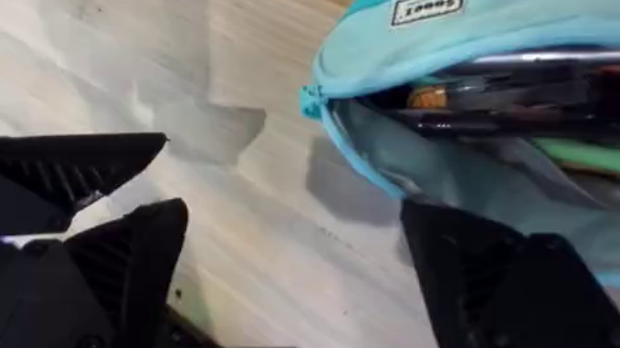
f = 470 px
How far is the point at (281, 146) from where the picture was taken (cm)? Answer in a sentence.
As far as I can tell, the point at (281, 146) is 32.5 centimetres from the camera.

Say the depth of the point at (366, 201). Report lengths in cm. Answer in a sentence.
The camera's distance to the point at (366, 201) comes out to 30.6 centimetres.

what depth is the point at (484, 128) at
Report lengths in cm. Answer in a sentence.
The point at (484, 128) appears at a camera distance of 22.4 centimetres.

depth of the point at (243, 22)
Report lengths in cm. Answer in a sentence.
The z-distance from the camera to the point at (243, 22) is 31.6 centimetres.

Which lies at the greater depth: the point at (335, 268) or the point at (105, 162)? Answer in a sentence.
Ranking the point at (335, 268) and the point at (105, 162) by depth, the farther comes out as the point at (335, 268).

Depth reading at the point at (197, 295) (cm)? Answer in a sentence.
Looking through the camera, the point at (197, 295) is about 39.8 centimetres away.

